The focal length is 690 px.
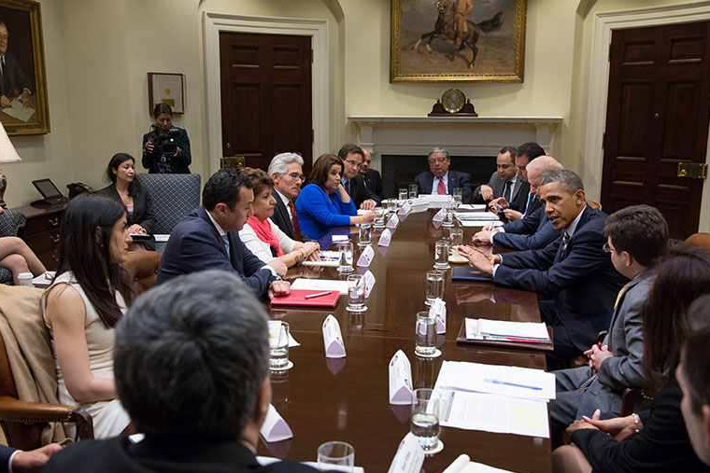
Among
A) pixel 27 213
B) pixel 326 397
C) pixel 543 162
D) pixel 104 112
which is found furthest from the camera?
pixel 104 112

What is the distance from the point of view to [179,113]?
757cm

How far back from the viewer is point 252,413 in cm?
94

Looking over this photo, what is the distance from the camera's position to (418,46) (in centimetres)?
840

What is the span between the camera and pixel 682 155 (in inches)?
295

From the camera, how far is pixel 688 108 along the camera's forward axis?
744 centimetres

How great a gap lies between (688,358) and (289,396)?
1.15m

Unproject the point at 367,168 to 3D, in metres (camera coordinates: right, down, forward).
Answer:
(0.14, -0.76, 7.71)

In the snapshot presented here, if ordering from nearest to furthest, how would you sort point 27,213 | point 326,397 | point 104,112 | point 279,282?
point 326,397, point 279,282, point 27,213, point 104,112

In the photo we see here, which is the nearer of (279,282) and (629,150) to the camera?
(279,282)

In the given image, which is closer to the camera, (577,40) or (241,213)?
(241,213)

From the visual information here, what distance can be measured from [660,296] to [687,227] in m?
6.26

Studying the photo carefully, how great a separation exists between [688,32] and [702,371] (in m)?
7.37

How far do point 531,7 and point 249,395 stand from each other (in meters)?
8.14

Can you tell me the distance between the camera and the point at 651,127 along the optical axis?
776 centimetres

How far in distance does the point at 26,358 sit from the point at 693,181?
7.08 meters

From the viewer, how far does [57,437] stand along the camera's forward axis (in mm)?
2075

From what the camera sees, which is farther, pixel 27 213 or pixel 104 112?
pixel 104 112

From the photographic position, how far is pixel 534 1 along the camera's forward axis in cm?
818

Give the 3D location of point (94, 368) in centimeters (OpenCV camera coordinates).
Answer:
(-85, 43, 222)

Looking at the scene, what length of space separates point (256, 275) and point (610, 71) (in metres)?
6.26

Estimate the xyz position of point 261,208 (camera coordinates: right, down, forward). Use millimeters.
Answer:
(-518, -153, 3789)

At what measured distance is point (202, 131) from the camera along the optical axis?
312 inches
